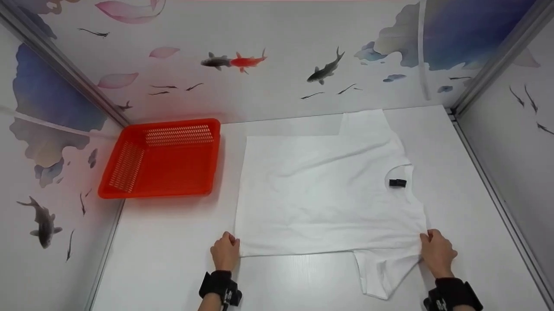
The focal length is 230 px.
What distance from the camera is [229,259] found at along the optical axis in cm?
56.0

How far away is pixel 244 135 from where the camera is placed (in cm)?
84.7

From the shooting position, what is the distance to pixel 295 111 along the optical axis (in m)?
0.81

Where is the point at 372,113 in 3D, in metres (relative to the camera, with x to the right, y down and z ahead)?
(0.359, -0.150, 0.831)

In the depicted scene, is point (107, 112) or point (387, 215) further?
point (107, 112)

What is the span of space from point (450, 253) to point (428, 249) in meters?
0.05

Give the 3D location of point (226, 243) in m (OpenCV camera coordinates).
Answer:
(-0.122, 0.229, 0.597)

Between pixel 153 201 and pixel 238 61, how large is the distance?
52.8cm

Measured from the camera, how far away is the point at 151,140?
84.4 cm

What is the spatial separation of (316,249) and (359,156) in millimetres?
319

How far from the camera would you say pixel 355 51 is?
0.64 meters

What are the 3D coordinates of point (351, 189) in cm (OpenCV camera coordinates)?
(23.4, 10.4, 68.3)

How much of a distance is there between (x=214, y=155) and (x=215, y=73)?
0.26 meters

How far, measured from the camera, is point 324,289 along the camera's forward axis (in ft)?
1.89

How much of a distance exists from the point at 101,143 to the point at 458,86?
3.861ft

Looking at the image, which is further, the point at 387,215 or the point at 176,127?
the point at 176,127

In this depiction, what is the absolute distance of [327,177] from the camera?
0.71 meters

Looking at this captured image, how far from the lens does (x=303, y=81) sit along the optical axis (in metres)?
0.73

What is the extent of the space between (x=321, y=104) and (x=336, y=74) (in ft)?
0.39

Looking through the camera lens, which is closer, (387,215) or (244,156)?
(387,215)

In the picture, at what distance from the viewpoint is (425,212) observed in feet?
2.06
